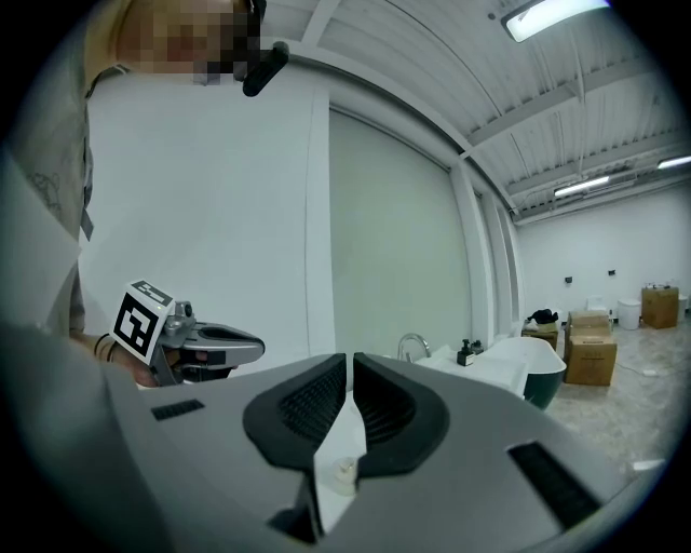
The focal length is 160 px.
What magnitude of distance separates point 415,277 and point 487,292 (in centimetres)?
101.0

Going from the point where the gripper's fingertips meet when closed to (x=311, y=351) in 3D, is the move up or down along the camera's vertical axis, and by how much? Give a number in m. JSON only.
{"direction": "down", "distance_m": 0.201}

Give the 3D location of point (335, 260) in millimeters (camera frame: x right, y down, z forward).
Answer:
(-65, -67, 773)

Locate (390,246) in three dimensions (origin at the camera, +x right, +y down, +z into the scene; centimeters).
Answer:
(24.9, -16.9, 95.8)

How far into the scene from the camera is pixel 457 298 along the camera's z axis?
130.9 centimetres

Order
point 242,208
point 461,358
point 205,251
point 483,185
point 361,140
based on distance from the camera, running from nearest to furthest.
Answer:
point 205,251 < point 242,208 < point 461,358 < point 361,140 < point 483,185

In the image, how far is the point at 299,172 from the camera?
55.8 cm

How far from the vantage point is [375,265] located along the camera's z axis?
2.908 ft

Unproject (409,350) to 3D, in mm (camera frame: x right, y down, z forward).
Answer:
(384, 478, 946)

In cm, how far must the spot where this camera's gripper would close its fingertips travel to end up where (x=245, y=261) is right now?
46.6

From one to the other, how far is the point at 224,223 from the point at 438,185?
71.66 inches

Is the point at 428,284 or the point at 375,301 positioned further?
the point at 428,284

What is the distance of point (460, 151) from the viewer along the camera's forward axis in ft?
4.871

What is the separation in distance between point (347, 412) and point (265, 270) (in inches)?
22.19

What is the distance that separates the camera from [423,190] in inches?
49.44

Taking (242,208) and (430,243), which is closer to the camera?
(242,208)

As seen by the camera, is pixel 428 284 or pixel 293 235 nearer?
pixel 293 235

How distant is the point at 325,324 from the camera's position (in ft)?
1.772

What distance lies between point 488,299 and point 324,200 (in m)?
1.763

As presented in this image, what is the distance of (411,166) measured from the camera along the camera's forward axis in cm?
123.2

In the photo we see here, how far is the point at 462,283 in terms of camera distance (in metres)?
1.394

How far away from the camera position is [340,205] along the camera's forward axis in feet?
2.711

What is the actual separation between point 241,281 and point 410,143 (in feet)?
5.849

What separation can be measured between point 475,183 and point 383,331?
2.522m

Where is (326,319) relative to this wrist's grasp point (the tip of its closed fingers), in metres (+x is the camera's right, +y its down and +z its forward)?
(-0.069, 0.098, 0.438)

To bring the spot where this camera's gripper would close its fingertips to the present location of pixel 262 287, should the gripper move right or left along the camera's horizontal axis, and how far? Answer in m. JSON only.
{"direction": "left", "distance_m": 0.255}

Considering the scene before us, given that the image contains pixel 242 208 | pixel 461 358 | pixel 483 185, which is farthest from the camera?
pixel 483 185
